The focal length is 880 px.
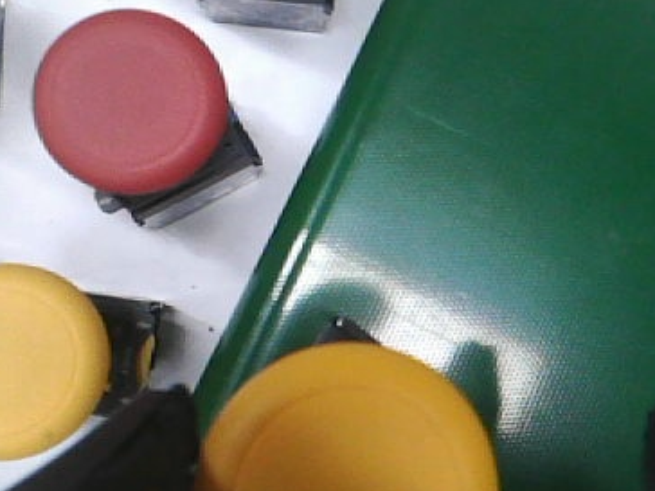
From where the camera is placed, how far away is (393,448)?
115 millimetres

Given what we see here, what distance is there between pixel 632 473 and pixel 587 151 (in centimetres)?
7.0

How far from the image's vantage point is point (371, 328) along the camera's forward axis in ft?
0.610

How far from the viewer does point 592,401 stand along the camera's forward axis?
0.185 meters

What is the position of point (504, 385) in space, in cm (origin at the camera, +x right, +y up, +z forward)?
(3.8, -3.0, 18.5)

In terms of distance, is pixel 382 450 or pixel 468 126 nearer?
pixel 382 450

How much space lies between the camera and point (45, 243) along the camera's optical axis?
0.257m

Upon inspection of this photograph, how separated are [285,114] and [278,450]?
158 mm

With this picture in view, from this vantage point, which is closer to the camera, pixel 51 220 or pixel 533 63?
pixel 533 63

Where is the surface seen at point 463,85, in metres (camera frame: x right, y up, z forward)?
(0.029, 0.035, 0.190)

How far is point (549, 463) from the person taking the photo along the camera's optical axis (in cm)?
18.4

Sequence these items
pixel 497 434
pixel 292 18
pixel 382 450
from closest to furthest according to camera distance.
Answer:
pixel 382 450
pixel 497 434
pixel 292 18

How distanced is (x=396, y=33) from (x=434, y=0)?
11 millimetres

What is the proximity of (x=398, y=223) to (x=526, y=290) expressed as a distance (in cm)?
3.1

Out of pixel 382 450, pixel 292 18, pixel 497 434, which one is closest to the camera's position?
pixel 382 450

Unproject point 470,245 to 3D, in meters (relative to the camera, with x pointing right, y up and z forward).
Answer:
(0.031, 0.000, 0.187)

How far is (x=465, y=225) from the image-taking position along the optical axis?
0.188 meters

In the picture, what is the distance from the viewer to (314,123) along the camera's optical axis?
10.22 inches

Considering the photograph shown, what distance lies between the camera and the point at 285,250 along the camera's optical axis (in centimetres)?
18.9

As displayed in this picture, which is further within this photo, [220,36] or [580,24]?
[220,36]

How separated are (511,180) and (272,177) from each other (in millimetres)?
90

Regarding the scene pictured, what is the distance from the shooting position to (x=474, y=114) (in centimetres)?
18.9

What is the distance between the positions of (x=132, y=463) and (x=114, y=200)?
0.456ft
